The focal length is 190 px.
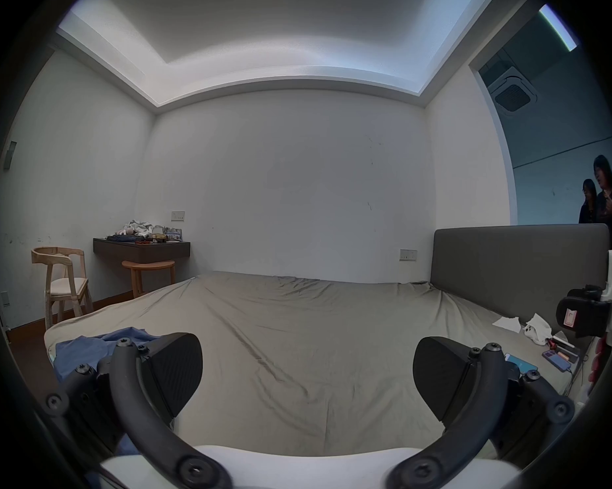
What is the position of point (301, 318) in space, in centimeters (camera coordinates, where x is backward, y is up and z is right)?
(-78.3, -32.3, -2.0)

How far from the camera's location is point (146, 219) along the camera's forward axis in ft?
5.06

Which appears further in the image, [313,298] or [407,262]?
[407,262]

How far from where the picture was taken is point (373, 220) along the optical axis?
4.873 ft

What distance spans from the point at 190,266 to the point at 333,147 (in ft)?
5.56

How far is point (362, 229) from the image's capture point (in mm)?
1491

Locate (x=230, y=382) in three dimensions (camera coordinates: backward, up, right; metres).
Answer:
(-0.355, -0.337, -0.186)

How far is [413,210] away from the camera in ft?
4.82

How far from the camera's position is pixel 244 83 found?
1.34 meters

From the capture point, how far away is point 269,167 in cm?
149.3

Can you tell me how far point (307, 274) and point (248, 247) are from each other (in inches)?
21.41

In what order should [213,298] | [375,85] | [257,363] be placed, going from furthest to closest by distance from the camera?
1. [375,85]
2. [213,298]
3. [257,363]

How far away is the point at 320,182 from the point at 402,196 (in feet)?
2.40

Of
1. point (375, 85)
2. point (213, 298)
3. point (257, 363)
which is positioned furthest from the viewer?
point (375, 85)

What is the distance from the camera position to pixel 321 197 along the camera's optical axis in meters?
1.49

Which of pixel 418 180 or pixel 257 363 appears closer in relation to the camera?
pixel 257 363

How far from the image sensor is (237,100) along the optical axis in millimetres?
1472

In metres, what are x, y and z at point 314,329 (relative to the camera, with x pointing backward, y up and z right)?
(-0.684, -0.334, 0.033)

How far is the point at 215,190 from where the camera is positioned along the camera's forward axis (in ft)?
4.96

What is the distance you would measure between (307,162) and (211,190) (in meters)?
0.88

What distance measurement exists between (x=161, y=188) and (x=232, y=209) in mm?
913

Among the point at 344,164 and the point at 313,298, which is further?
the point at 344,164

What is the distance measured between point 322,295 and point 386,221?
2.754 ft
